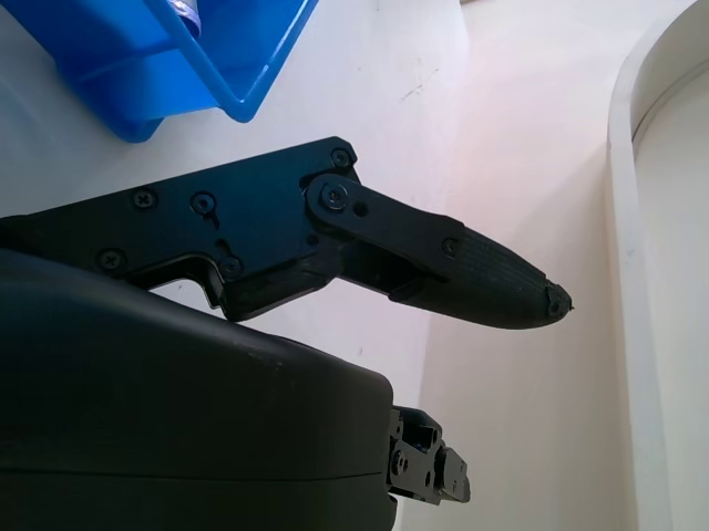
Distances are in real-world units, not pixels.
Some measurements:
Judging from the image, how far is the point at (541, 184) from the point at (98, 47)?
568 millimeters
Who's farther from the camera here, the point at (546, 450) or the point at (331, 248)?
The point at (546, 450)
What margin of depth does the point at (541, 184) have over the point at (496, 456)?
122 millimeters
